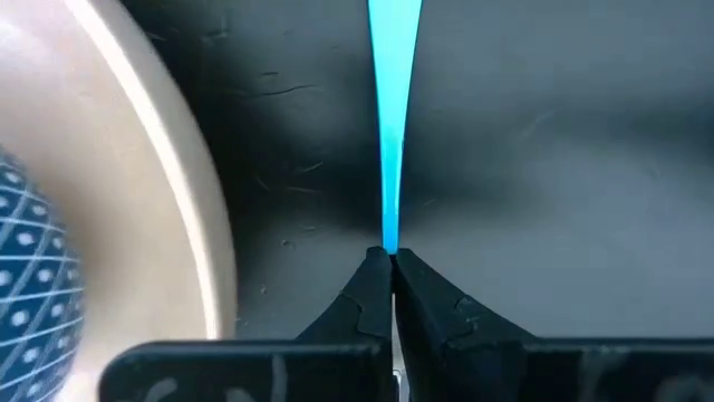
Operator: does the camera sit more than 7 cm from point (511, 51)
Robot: yes
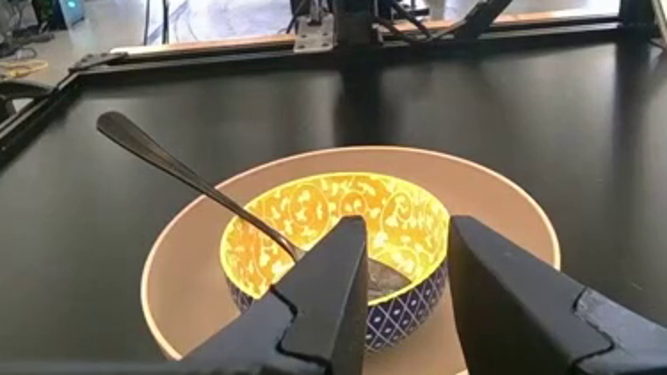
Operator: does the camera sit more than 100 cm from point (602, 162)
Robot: no
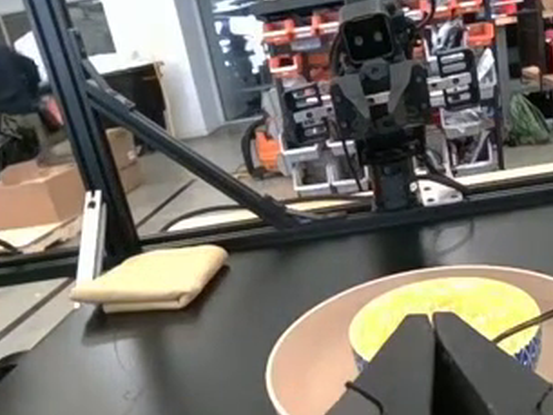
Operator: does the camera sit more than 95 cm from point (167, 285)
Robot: no
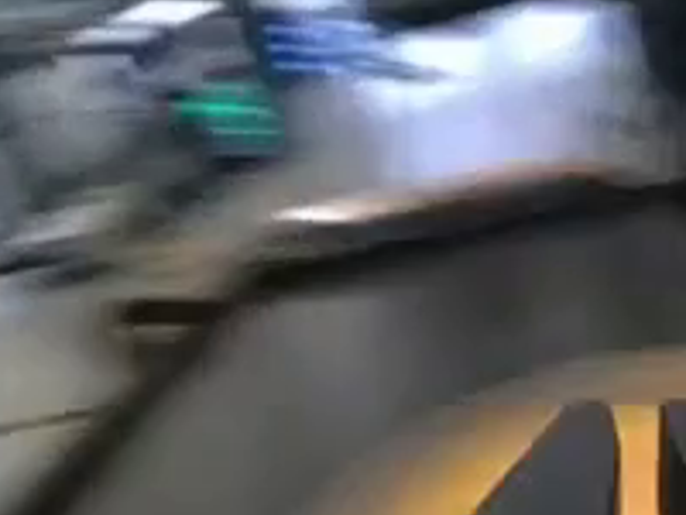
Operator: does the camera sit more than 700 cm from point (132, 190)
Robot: no
